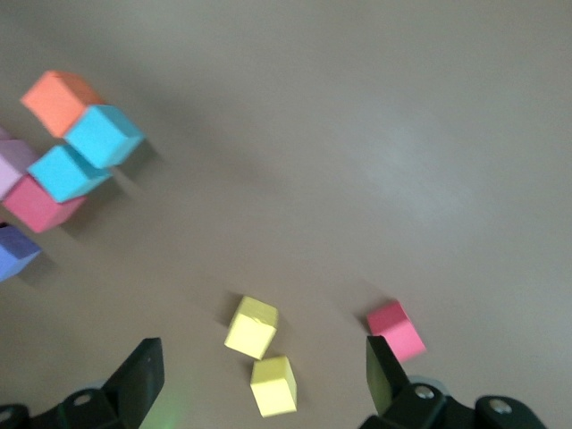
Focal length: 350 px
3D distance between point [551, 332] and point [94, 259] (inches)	30.7
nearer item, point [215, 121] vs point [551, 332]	point [215, 121]
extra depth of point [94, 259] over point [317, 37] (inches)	4.0
